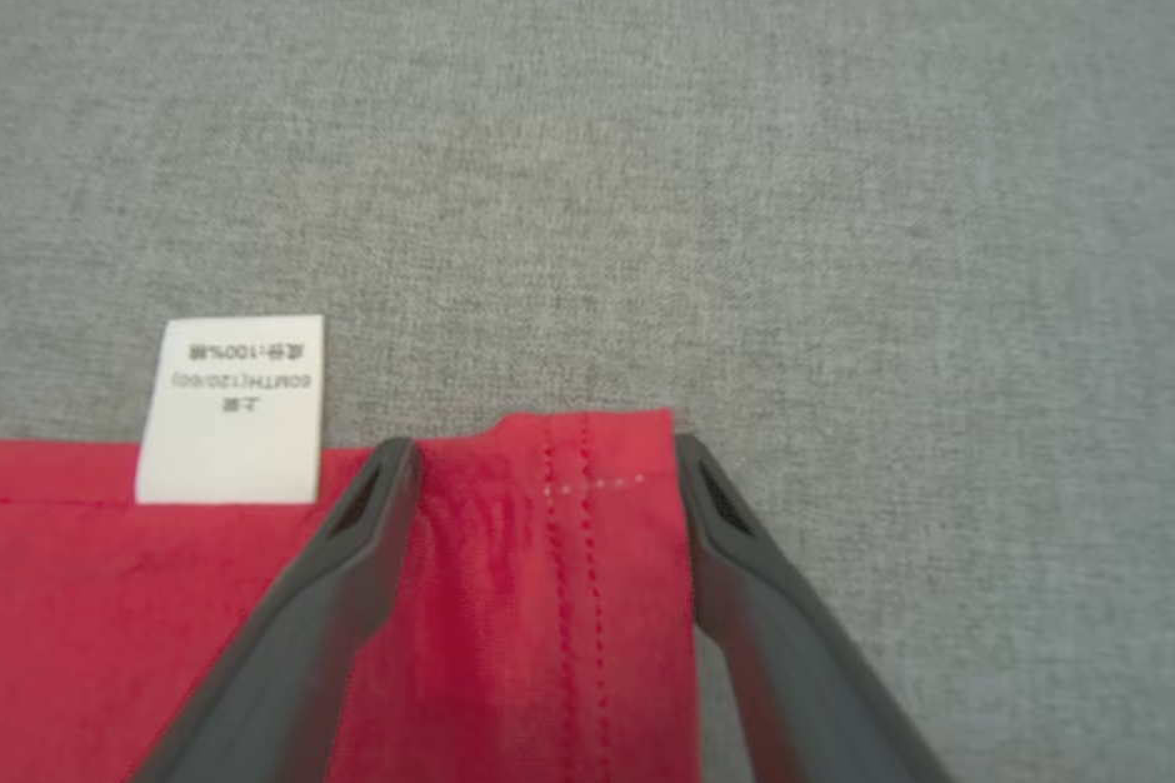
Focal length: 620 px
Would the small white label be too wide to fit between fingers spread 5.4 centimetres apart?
No

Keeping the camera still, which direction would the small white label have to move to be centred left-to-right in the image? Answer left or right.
right

